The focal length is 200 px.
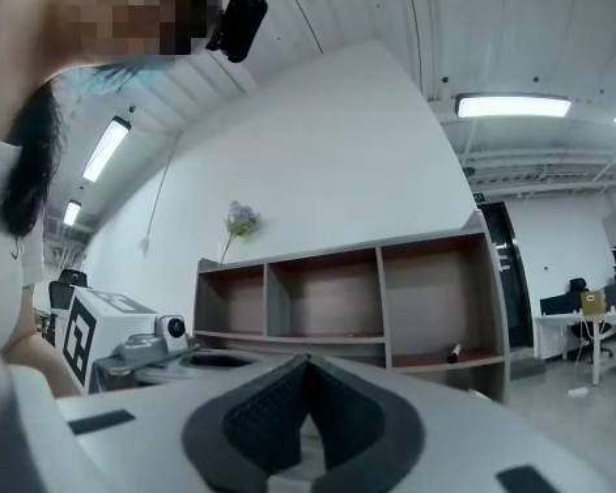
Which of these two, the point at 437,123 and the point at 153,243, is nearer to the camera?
the point at 437,123

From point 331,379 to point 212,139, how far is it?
64.89 inches

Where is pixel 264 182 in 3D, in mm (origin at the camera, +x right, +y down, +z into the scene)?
(-199, -297, 891)

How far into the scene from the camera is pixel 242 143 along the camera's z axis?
3.576ft

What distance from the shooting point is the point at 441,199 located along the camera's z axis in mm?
547

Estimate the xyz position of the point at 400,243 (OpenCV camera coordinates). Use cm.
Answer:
(21.1, -0.8, 42.4)

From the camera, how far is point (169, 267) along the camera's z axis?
1.05 meters

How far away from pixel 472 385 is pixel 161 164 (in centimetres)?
260.8

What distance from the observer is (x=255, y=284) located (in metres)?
0.70

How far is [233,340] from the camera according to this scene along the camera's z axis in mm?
652

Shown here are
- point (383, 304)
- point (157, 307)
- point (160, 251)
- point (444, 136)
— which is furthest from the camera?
point (160, 251)

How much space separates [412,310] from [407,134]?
2.141ft

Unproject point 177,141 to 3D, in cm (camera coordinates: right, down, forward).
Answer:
(-130.8, -106.2, 168.3)

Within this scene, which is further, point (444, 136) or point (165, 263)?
point (165, 263)

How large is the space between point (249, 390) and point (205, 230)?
3.445 feet

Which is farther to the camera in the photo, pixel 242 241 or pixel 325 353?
pixel 242 241

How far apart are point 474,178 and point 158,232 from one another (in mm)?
3843

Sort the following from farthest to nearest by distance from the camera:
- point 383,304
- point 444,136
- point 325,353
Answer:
point 444,136 → point 325,353 → point 383,304

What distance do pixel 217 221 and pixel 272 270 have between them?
0.55 meters

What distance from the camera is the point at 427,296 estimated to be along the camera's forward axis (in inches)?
18.47

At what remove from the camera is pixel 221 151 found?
1.17 metres

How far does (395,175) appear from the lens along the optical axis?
63.6 centimetres

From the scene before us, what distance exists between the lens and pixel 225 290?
758 mm
